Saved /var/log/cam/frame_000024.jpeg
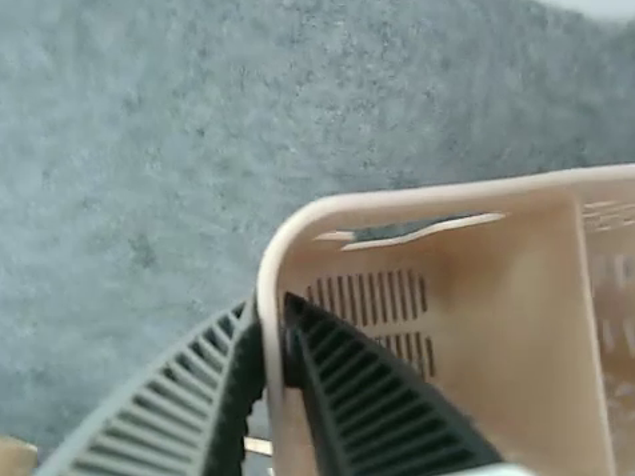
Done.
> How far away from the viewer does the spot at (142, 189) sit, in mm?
~293 mm.
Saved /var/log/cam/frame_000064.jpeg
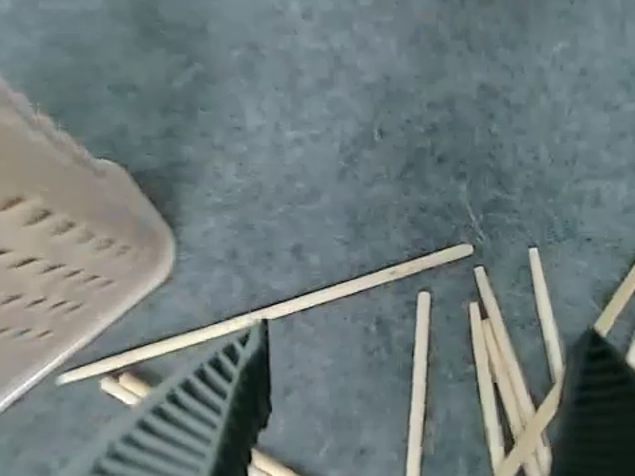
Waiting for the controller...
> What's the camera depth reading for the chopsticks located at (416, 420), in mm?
~264 mm.
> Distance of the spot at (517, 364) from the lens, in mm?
~267 mm.
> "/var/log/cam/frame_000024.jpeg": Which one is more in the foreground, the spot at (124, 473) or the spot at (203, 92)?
The spot at (124, 473).
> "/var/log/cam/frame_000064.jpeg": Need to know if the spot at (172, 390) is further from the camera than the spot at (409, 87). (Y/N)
N.
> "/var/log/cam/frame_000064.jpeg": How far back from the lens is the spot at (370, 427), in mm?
~268 mm.
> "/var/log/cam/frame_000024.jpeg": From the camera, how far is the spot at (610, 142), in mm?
~310 mm.
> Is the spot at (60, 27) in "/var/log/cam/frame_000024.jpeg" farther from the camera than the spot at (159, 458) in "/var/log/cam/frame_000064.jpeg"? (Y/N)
Y.
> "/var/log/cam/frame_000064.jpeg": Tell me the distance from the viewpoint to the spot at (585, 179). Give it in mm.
~281 mm.
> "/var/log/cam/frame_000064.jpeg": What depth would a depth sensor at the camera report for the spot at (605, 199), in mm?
~279 mm.
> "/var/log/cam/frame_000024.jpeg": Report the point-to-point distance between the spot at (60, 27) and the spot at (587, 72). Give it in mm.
~276 mm.
